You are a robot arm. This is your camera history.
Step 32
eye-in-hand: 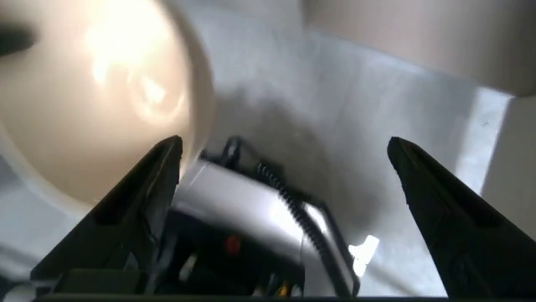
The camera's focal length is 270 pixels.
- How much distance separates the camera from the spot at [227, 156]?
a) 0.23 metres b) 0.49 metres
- b
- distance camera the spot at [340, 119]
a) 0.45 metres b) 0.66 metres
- b
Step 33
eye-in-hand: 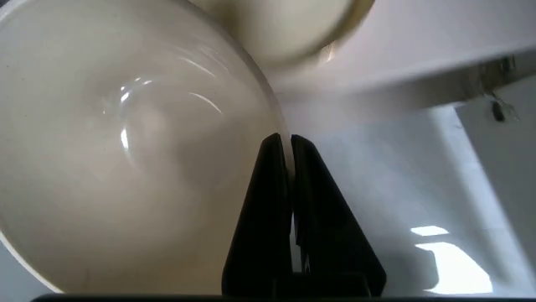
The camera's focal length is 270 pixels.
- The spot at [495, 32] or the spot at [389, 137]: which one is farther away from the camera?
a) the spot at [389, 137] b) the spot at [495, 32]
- a
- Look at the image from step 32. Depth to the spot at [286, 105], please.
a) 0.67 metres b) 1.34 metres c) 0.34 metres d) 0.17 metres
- a
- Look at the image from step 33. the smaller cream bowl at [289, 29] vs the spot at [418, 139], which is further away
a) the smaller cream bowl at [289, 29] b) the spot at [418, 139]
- b
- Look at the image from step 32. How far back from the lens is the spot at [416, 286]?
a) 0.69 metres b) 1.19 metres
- a
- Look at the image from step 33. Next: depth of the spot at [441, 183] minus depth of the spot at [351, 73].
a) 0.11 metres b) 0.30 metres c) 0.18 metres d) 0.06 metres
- b
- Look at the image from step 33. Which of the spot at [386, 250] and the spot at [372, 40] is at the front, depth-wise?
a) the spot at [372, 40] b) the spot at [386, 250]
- a
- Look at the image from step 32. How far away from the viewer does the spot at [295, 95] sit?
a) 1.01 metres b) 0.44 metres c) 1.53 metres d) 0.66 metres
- d
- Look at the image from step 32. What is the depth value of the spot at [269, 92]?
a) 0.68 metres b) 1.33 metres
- a
